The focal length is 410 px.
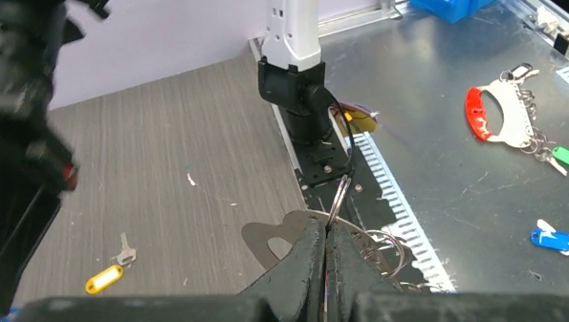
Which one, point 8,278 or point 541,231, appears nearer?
point 8,278

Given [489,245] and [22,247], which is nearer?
[22,247]

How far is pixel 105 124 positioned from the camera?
0.78 metres

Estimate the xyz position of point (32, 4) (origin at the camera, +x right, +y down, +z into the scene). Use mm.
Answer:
(-155, -97, 279)

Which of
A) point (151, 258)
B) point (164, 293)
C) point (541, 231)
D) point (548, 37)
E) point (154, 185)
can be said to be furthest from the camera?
point (548, 37)

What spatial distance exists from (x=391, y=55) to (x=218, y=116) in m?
0.33

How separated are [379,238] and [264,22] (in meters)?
0.52

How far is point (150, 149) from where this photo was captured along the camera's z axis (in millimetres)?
707

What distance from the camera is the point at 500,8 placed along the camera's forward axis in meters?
0.79

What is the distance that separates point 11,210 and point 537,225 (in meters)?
0.52

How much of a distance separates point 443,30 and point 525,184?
38.2 cm

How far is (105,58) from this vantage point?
0.81 metres

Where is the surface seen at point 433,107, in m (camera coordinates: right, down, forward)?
(0.240, -0.086, 0.644)

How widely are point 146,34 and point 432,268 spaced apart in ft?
2.13

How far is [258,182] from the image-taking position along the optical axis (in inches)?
24.22

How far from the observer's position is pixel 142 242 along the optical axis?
586mm

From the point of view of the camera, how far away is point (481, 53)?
71.0cm

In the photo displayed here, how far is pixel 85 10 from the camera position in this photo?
0.75 metres

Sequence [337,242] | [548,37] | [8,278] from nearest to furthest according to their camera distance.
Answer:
[337,242] → [8,278] → [548,37]

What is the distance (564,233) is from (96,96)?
2.706 feet

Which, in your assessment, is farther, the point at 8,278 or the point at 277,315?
the point at 8,278

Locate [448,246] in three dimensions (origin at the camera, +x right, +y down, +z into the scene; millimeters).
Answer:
(202, 106, 484)

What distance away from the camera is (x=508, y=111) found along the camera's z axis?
601 millimetres
